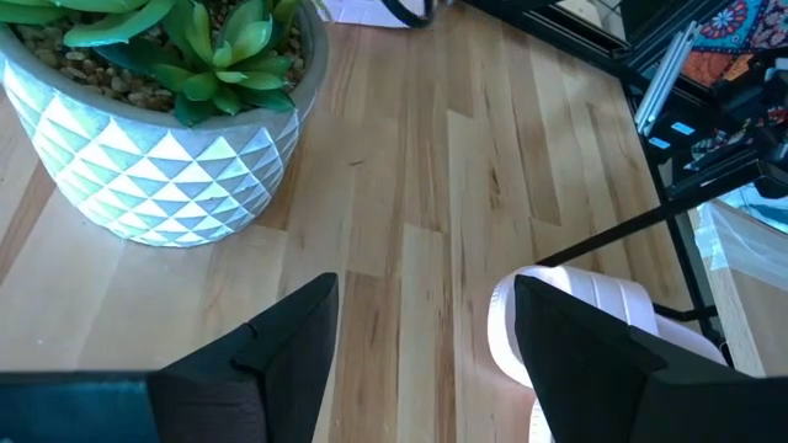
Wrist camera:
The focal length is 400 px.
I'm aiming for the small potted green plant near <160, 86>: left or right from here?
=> Left
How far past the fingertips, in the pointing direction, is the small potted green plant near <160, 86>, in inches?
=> 2.3 in
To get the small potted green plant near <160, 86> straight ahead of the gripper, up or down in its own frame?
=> Up
